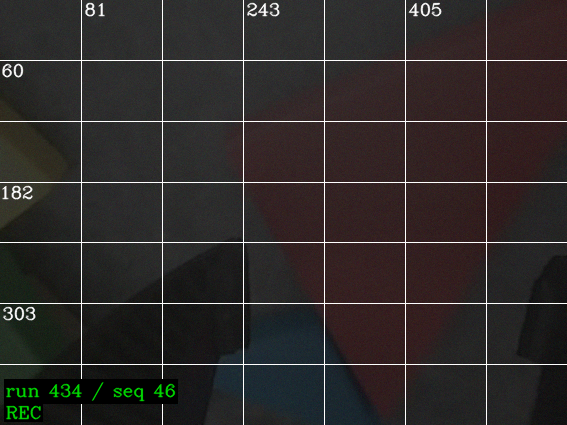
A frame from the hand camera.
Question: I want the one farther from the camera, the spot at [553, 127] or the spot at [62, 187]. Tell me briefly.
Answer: The spot at [62, 187] sits farther back.

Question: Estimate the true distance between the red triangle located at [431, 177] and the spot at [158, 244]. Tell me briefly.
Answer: I'd say 0.055 m.

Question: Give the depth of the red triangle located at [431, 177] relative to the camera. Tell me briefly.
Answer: Looks like 0.119 m.

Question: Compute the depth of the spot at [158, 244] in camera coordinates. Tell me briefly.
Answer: Maybe 0.140 m.

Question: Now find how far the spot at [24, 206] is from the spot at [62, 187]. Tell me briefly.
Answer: Estimated: 0.010 m.

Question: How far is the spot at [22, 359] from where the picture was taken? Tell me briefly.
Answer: I'd say 0.136 m.

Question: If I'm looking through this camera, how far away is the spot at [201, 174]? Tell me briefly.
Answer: Close to 0.130 m.

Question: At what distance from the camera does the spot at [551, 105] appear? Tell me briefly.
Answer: Estimated at 0.110 m.

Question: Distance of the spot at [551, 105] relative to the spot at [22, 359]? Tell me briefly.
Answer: approx 0.103 m

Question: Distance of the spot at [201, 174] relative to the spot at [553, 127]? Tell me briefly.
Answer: 0.060 m or so.

